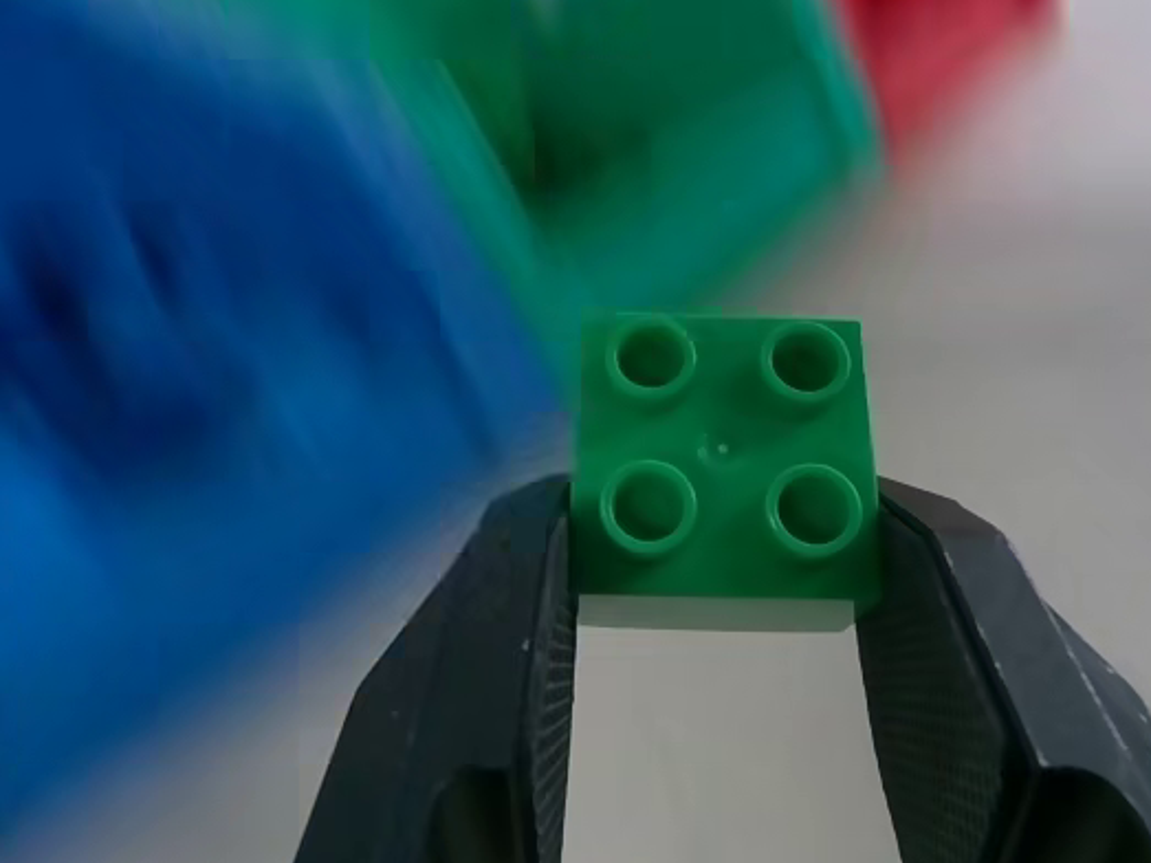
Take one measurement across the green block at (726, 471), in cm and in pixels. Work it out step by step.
Actual size: about 3.2 cm
Edge pixels: (573, 471), (874, 471)
Size in pixels = 874 - 573 = 301 px
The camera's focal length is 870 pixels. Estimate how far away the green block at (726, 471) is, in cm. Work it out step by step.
Distance from the camera = focal length * actual size / size in pixels = 870 * 3.2 / 301 = 9.2 cm
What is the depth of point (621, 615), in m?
0.095
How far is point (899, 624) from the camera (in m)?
0.082
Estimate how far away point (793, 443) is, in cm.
9.5
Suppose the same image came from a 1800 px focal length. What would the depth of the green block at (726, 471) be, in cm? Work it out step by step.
Distance from the camera = focal length * actual size / size in pixels = 1800 * 3.2 / 301 = 19.1 cm
